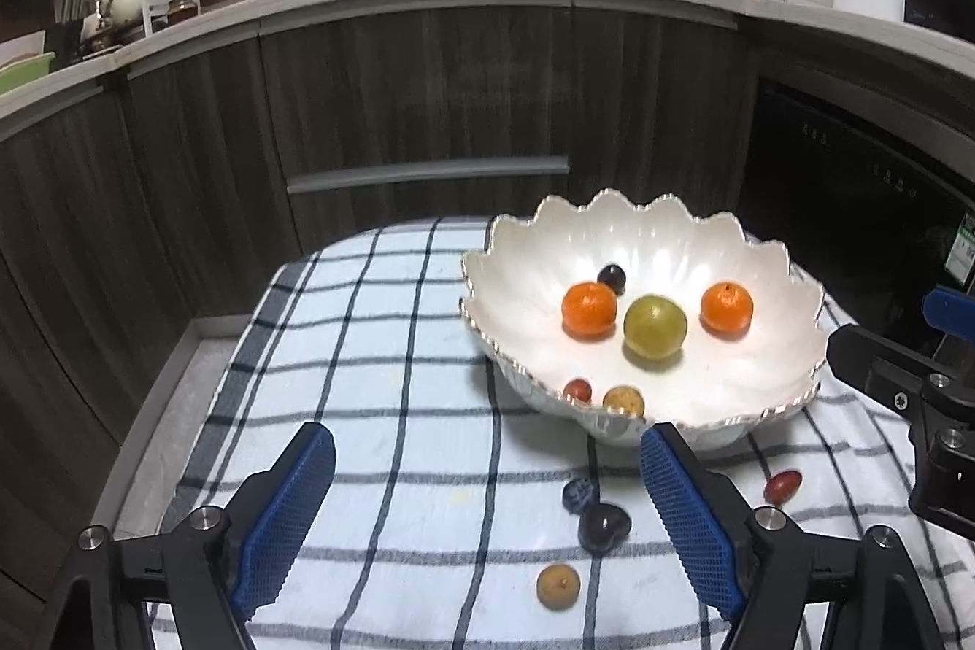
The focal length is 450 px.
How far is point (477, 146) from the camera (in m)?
0.83
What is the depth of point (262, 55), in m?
0.67
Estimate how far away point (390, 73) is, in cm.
72.8
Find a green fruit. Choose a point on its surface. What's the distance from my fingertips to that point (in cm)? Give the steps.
Where the fingertips would meet: pixel (485, 424), depth ≈ 13.1 cm
Green fruit: pixel (656, 322), depth ≈ 29.6 cm
Forward = object depth - fingertip depth = 29.6 - 13.1 = 16.5 cm
Right of the fingertips ≈ 11.8 cm
Down from the fingertips ≈ -2.4 cm
Straight-line distance = √(forward² + right² + down²) = √(16.5² + 11.8² + (-2.4)²) = 20.4 cm
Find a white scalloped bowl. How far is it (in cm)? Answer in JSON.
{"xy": [720, 389], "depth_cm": 29.0}
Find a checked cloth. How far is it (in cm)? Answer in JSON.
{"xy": [409, 635], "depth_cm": 17.4}
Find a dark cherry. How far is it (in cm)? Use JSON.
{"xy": [603, 527], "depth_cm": 20.5}
